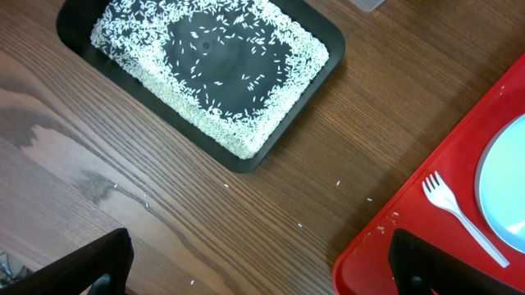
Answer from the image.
Tell me whether the jaws would still fall short of the fork seen at column 438, row 192 once pushed 40 cm along their axis. Return a boolean. Answer: false
Estimate the sideways and vertical offset of the red tray seen at column 362, row 275 from the gripper's line of sight. Measure in centimetres. Answer: I'd say 12.9 cm right and 22.7 cm down.
how far forward along the gripper's axis is the black tray seen at column 80, row 12 relative to the finger tips
Measure in centimetres. Answer: Estimated 26.5 cm.
what sideways move puts the gripper in line with the fork seen at column 438, row 192? Measure in centimetres. Answer: Maybe 21.1 cm right.
